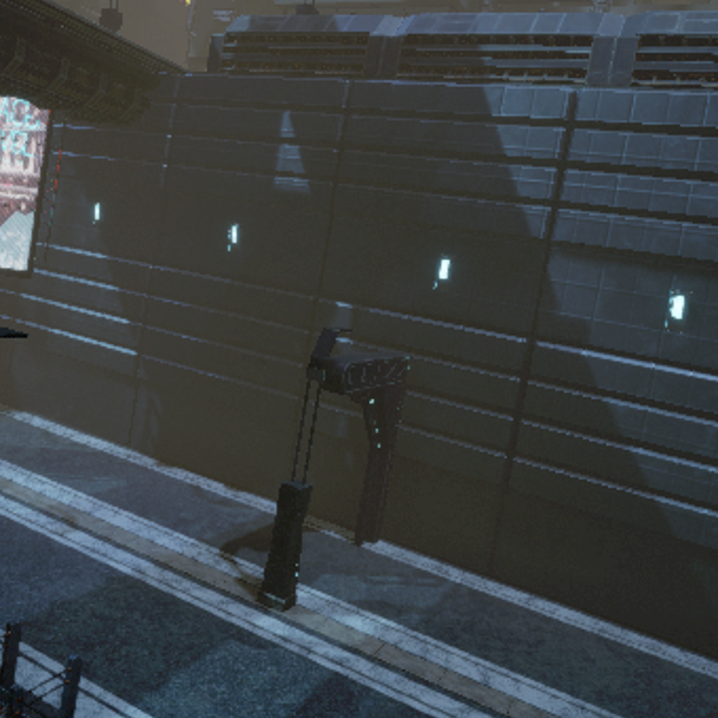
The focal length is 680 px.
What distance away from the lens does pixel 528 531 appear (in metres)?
16.5

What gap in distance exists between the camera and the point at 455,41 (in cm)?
1693

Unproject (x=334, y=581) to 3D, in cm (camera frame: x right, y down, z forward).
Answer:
(-52, 486, 1544)

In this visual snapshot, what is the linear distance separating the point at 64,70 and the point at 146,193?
14.7 feet

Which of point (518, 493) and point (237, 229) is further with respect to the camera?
point (237, 229)

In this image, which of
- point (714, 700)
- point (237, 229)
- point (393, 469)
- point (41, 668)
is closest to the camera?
point (41, 668)

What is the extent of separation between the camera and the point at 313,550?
16.9 m

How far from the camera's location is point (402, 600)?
49.5 ft

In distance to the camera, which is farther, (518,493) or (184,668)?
(518,493)

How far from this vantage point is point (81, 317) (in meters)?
22.5

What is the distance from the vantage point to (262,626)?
1320 cm

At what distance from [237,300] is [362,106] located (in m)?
6.56

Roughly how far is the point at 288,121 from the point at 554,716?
15.4m

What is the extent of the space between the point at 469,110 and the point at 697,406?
8.69 m

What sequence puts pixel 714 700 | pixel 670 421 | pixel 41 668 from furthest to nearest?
1. pixel 670 421
2. pixel 714 700
3. pixel 41 668

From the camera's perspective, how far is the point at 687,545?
14964mm

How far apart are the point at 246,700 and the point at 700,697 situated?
860 centimetres

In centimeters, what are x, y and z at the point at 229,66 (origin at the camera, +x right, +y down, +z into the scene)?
(-400, -909, 2027)

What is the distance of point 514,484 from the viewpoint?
16.4m

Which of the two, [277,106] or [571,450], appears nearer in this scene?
[571,450]

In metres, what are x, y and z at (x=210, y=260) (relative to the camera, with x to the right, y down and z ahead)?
(-4.49, -3.05, 20.36)

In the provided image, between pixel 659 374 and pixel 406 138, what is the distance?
844 centimetres

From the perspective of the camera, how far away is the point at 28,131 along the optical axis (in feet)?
76.7
